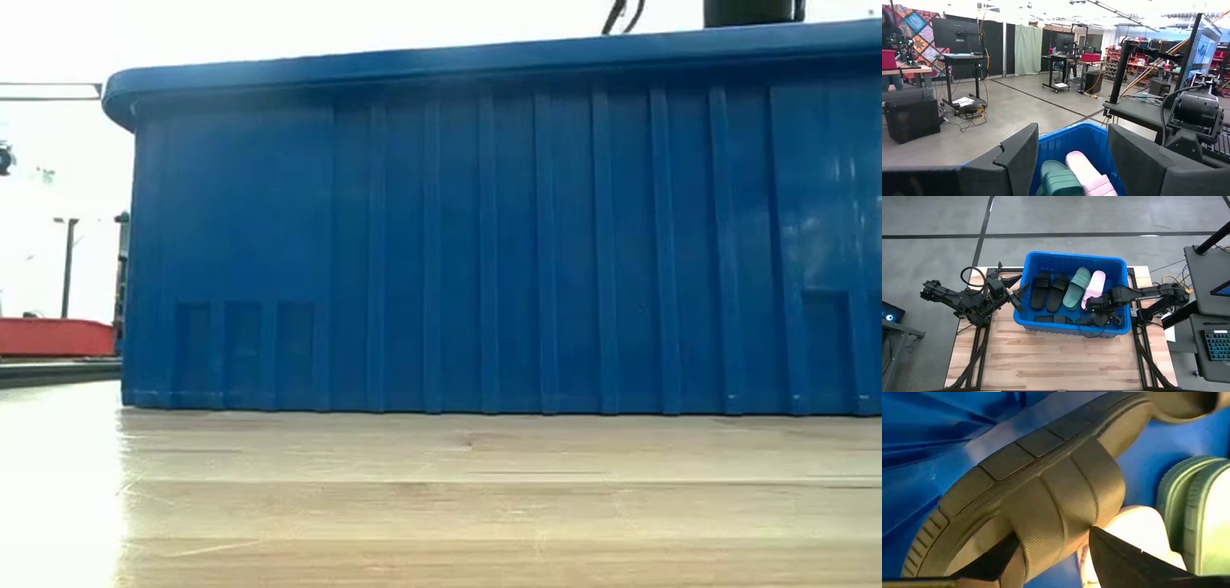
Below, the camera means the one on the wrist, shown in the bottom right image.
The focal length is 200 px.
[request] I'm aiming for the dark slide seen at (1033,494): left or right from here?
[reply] left
